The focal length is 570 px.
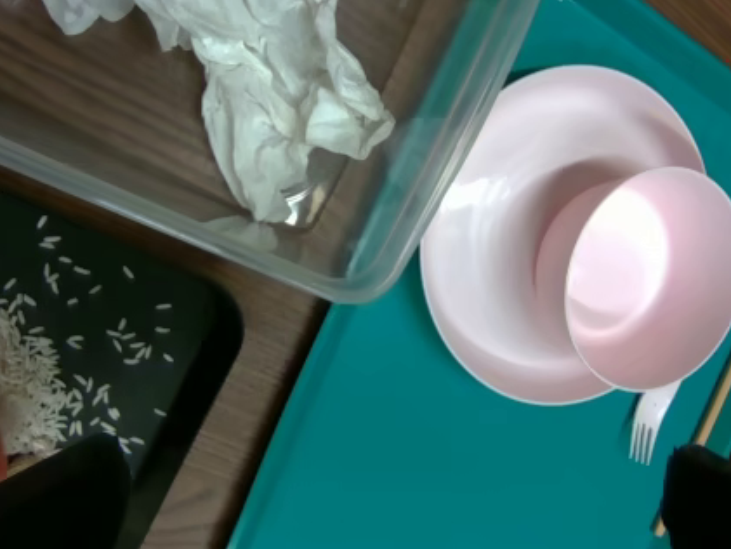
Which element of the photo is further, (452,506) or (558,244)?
(452,506)

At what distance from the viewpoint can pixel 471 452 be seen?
1.093 feet

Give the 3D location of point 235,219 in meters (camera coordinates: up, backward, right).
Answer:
(0.026, -0.270, -0.061)

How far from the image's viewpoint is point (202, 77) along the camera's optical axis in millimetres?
259

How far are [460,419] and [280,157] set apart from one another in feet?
0.591

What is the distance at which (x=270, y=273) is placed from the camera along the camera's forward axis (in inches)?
7.61

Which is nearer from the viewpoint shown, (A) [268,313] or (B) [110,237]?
(B) [110,237]

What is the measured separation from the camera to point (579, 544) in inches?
14.51

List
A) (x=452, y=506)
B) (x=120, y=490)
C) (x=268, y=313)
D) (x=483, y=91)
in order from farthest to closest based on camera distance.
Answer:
(x=452, y=506) > (x=268, y=313) > (x=483, y=91) > (x=120, y=490)

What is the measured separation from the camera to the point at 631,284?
33.6 centimetres

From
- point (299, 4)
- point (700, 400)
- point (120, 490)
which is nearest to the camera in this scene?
point (120, 490)

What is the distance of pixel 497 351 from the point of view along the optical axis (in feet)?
1.049

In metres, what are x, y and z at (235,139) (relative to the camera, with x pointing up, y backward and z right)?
(0.061, -0.257, -0.058)

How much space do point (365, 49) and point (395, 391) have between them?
18.1 cm

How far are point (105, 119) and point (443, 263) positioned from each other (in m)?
0.175

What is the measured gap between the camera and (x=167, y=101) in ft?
0.846

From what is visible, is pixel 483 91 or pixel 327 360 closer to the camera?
pixel 483 91

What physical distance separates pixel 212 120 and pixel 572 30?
0.657 ft

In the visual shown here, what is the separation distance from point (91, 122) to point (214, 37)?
0.220 ft

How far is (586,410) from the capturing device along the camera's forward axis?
0.350 m

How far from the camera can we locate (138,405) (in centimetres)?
27.4

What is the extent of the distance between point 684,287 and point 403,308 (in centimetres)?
17.2

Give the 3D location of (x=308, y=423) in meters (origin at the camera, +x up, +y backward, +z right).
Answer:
(-0.079, -0.304, -0.030)
